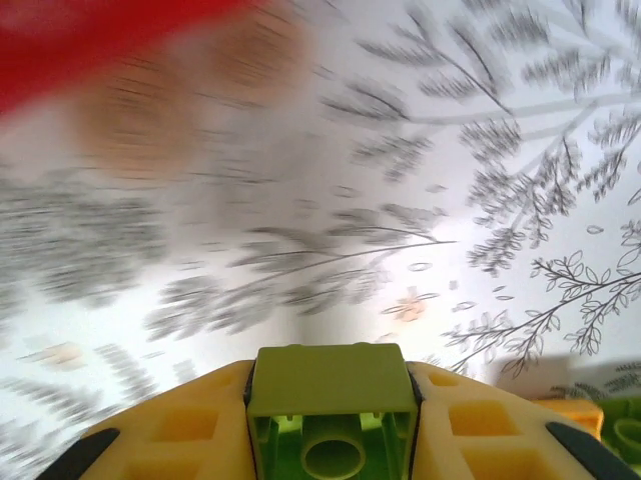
Q1. How far from the camera would you say the spot at x=136, y=169 is?
1. 21.1 cm
2. 12.3 cm
A1. 2

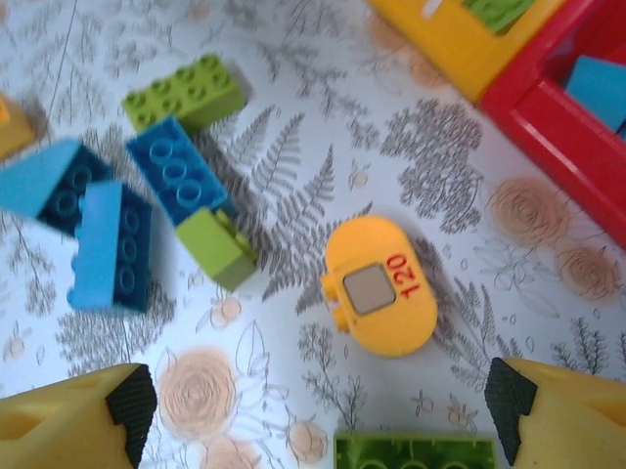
Q2. How far from the camera would you say the spot at x=571, y=265 is?
1. 9.3 cm
2. 19.2 cm
A2. 2

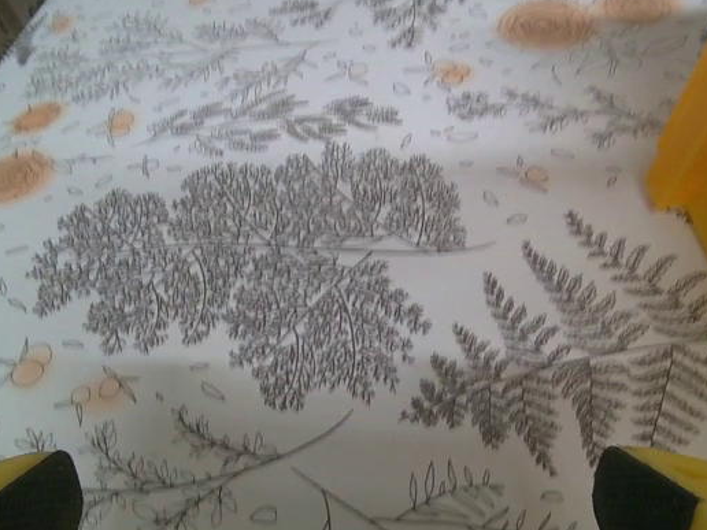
Q3. How far from the camera would you say the spot at x=336, y=381 is?
1. 39.3 cm
2. 24.5 cm
3. 15.3 cm
A3. 3

